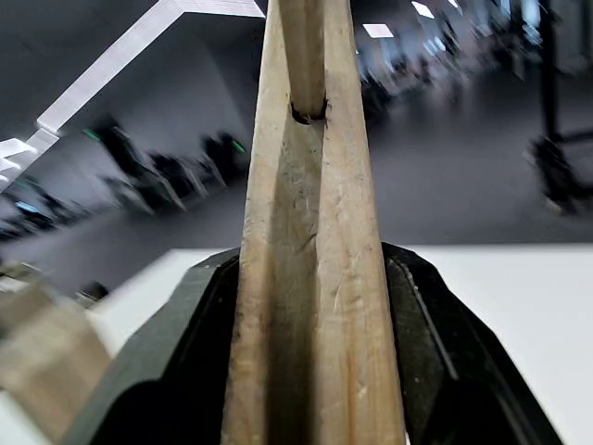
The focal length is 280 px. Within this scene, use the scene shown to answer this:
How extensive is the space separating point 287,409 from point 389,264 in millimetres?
44

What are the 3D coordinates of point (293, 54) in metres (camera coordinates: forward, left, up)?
(0.080, 0.003, 0.052)

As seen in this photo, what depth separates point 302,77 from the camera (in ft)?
0.281

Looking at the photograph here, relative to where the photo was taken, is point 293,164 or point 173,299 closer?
point 173,299

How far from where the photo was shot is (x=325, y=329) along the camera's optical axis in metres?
0.071

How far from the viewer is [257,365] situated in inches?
2.73

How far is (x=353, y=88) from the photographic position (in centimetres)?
10.2

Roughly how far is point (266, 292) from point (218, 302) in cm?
1.4

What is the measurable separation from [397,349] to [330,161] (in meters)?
0.058

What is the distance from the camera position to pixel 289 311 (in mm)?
75

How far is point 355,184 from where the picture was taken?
0.086 metres

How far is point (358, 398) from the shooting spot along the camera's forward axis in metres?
0.064

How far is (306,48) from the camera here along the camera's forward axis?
0.078m

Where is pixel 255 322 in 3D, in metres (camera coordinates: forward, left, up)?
(0.073, 0.012, -0.022)

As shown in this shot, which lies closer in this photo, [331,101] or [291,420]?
[291,420]

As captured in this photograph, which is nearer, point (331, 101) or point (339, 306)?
point (339, 306)

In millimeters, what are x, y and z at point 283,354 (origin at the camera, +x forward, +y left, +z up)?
(71, 5, -30)

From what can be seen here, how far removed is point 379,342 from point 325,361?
0.014 metres

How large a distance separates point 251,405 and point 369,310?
0.118 ft

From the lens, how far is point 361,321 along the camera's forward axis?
0.229 ft
